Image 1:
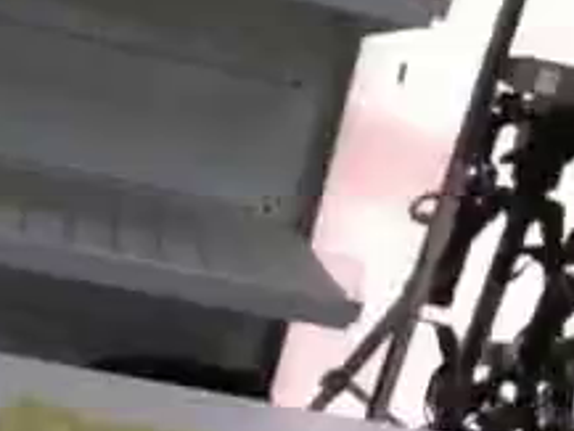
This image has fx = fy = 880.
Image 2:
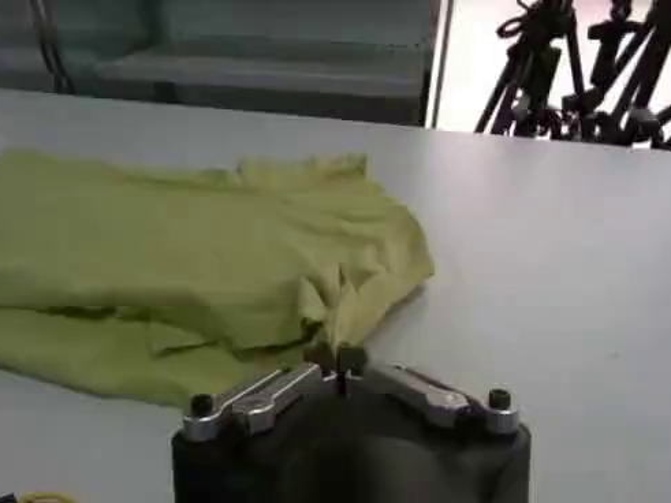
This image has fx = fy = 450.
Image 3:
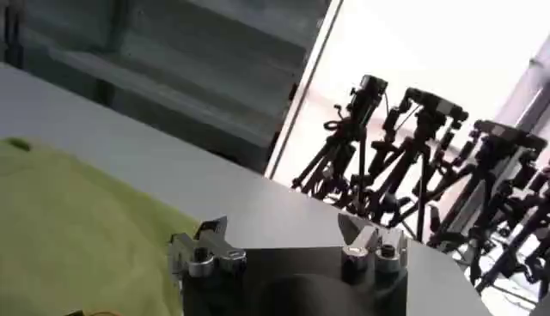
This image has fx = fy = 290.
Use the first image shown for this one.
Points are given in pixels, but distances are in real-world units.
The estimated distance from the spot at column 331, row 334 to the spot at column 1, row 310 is 0.56 m.
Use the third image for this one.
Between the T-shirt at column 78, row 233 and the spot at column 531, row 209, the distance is 1.40 m.
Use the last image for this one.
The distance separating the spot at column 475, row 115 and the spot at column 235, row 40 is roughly 1.23 m.
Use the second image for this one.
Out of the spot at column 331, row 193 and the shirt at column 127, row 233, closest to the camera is the shirt at column 127, row 233.
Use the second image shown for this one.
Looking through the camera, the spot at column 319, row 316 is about 0.27 m away.
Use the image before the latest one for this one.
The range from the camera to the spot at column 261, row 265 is 0.35 m.
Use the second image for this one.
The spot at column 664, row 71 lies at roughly 1.25 m from the camera.
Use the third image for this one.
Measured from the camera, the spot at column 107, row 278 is 0.23 m away.
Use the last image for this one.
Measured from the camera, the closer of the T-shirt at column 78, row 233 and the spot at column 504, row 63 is the T-shirt at column 78, row 233.
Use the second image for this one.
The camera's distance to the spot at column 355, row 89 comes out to 1.10 m.
